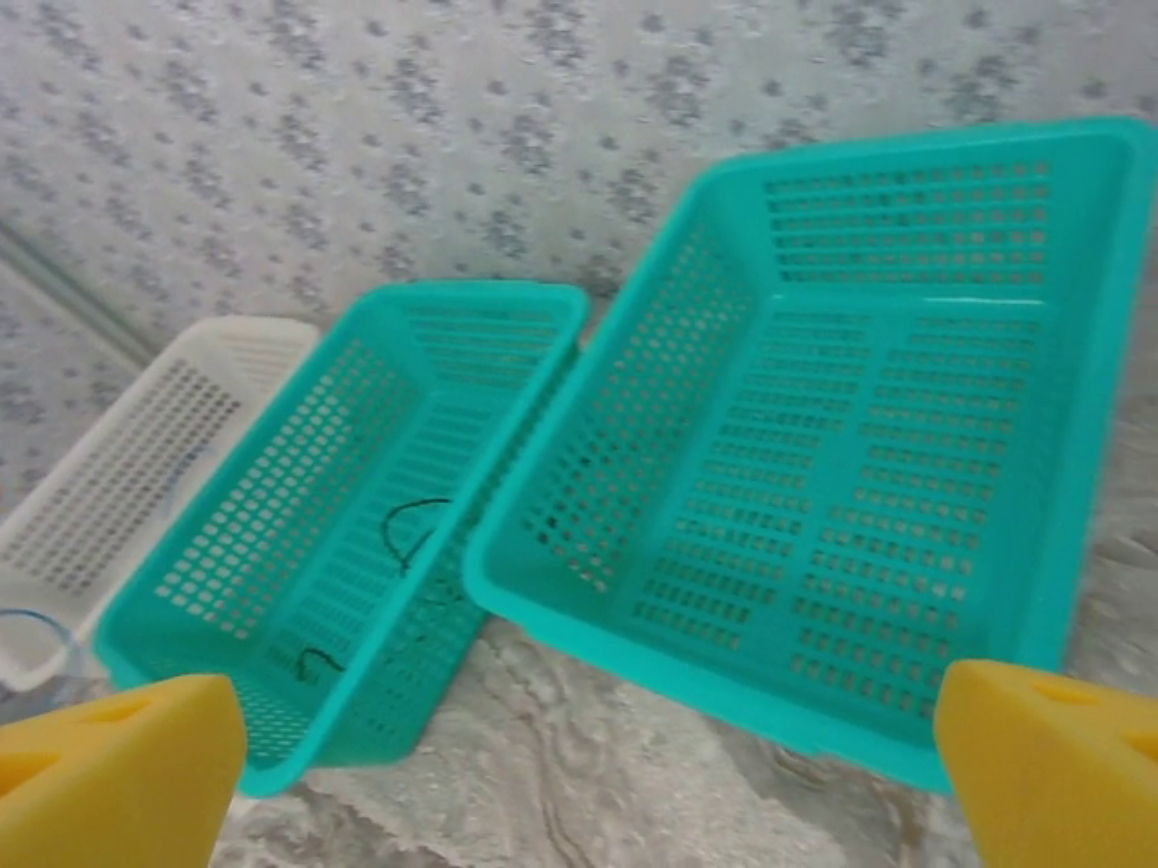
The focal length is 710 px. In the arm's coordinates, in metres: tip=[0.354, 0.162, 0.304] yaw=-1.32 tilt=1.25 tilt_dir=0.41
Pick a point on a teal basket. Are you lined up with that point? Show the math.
Teal basket: at (802, 489)
Spot straight below the gripper: below the image
Gap right in the image ≈ 0.015 m
Gap up in the image ≈ 0.233 m
Image right, in the arm's axes = (cos(yaw), sin(yaw)) = (cos(-1.32), sin(-1.32)) = (0.248, -0.969)
Image up, in the arm's axes = (-sin(yaw), cos(yaw)) = (0.969, 0.248)
Move = gap right · image right + gap up · image up = 0.015 · (0.248, -0.969) + 0.233 · (0.969, 0.248) = (0.229, 0.043) m
New position = tip + move = (0.354, 0.162) + (0.229, 0.043) = (0.583, 0.205) m
Distance to move = √(0.229² + 0.043²) = 0.233 m
Lined up (within 0.02 m)? 0.233 ≥ 0.02, so no
